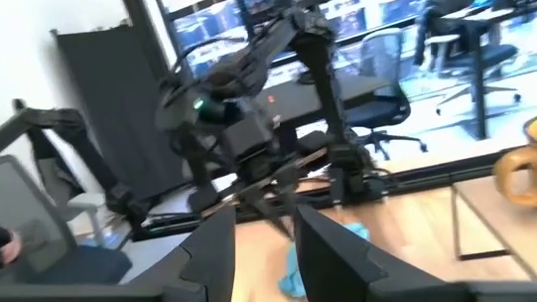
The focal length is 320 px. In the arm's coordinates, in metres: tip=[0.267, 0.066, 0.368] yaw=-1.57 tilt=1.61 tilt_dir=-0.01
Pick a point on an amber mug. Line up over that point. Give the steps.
Amber mug: pixel (531, 156)
Going straight down, the gripper lands: below the image
Gap right in the image ≈ 0.285 m
Gap up in the image ≈ 0.241 m
Image right, in the arm's axes = (cos(yaw), sin(yaw)) = (cos(-1.57), sin(-1.57)) = (0.001, -1.000)
Image up, in the arm's axes = (-sin(yaw), cos(yaw)) = (1.000, 0.001)
Move = gap right × image right + gap up × image up = 0.285 × (0.001, -1.000) + 0.241 × (1.000, 0.001) = (0.241, -0.285) m
New position = tip + move = (0.267, 0.066) + (0.241, -0.285) = (0.508, -0.219) m
Distance to move = √(0.241² + (-0.285)²) = 0.373 m
Lined up before the move (within 0.02 m)? 0.373 ≥ 0.02, so no
